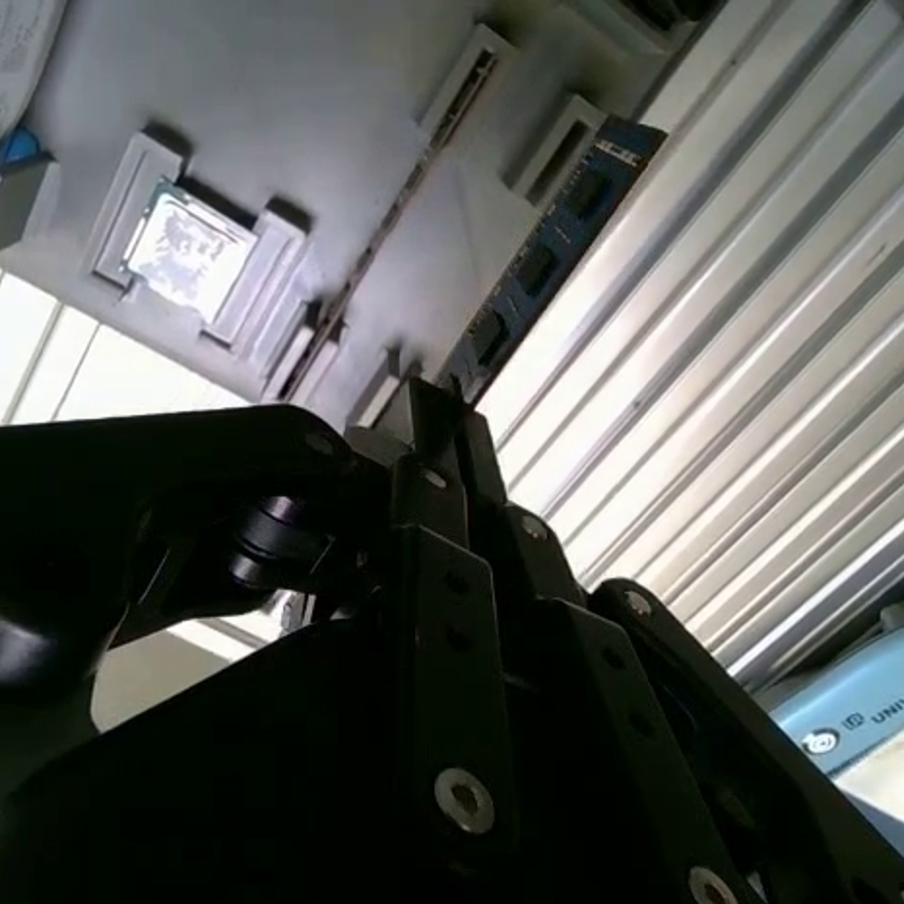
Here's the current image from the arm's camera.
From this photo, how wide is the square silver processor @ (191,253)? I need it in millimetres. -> 37 mm
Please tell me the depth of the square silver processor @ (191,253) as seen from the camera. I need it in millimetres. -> 266 mm
